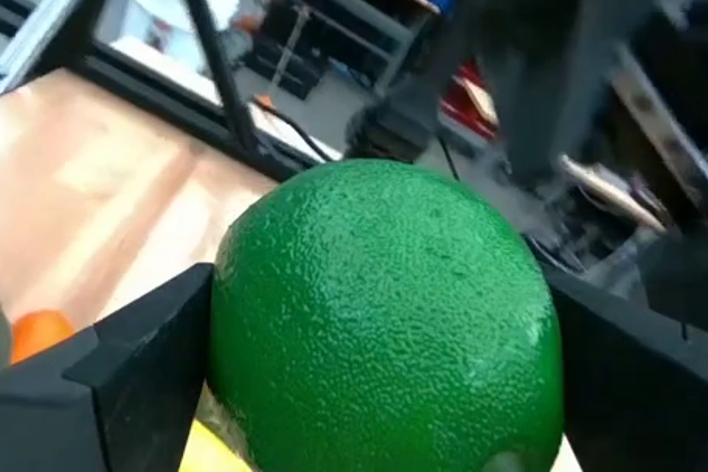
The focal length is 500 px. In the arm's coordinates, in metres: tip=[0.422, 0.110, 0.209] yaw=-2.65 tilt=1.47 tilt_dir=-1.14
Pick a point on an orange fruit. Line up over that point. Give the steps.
Orange fruit: at (42, 326)
Going straight down, the gripper lands: below the picture
Offset right in the picture: about -0.081 m
Offset up in the picture: about 0.109 m
Picture right, in the arm's axes = (cos(yaw), sin(yaw)) = (cos(-2.65), sin(-2.65)) = (-0.882, -0.472)
Picture up, in the arm's axes = (-sin(yaw), cos(yaw)) = (0.472, -0.882)
Move = offset right * picture right + offset up * picture up = -0.081 * (-0.882, -0.472) + 0.109 * (0.472, -0.882) = (0.123, -0.058) m
New position = tip + move = (0.422, 0.110) + (0.123, -0.058) = (0.545, 0.052) m
Length of the move = sqrt(0.123^2 + (-0.058)^2) = 0.136 m
Lined up to begin with (within 0.02 m)? 0.136 >= 0.02, so no
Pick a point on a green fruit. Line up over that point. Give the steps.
Green fruit: at (387, 356)
Going straight down, the gripper lands: below the picture
Offset right in the picture: about -0.007 m
Offset up in the picture: about -0.037 m, after correcting for the viewing angle (in raw pixels, the point is above the landing spot)
Picture right, in the arm's axes = (cos(yaw), sin(yaw)) = (cos(-2.65), sin(-2.65)) = (-0.882, -0.472)
Picture up, in the arm's axes = (-sin(yaw), cos(yaw)) = (0.472, -0.882)
Move = offset right * picture right + offset up * picture up = -0.007 * (-0.882, -0.472) + (-0.037) * (0.472, -0.882) = (-0.011, 0.036) m
New position = tip + move = (0.422, 0.110) + (-0.011, 0.036) = (0.411, 0.146) m
Length of the move = sqrt((-0.011)^2 + 0.036^2) = 0.038 m
Lined up to begin with (within 0.02 m)? 0.038 >= 0.02, so no
